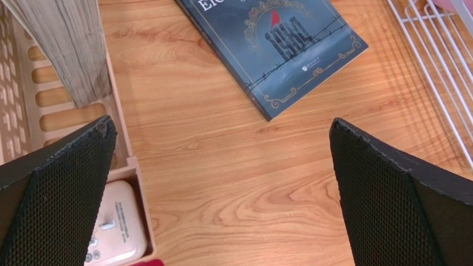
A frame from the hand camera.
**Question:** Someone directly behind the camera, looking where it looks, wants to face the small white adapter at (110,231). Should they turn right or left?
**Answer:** left

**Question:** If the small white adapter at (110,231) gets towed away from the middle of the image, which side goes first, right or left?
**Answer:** left

